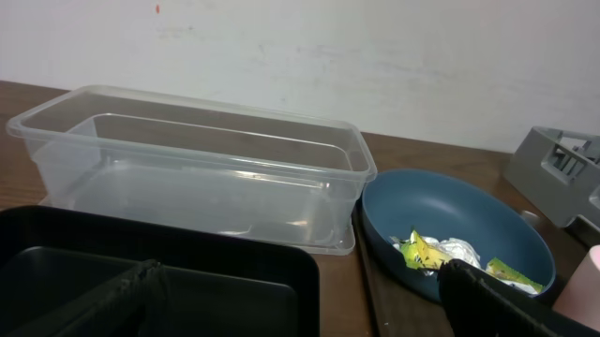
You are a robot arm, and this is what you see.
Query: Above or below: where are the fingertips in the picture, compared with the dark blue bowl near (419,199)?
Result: In the picture, the fingertips are below the dark blue bowl near (419,199).
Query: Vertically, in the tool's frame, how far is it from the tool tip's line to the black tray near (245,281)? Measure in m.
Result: Target offset 0.144 meters down.
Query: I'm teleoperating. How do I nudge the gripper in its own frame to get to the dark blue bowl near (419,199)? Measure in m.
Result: The gripper should go 0.160 meters to the right, 0.148 meters down and 0.284 meters forward.
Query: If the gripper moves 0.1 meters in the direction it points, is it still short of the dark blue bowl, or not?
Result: Yes.
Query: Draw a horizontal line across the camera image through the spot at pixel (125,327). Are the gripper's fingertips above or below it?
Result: In the camera image, the gripper's fingertips are above the spot at pixel (125,327).
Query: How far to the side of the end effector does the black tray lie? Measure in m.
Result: My estimate is 0.052 meters to the left.
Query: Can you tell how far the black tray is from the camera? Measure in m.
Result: The camera is 0.280 meters from the black tray.
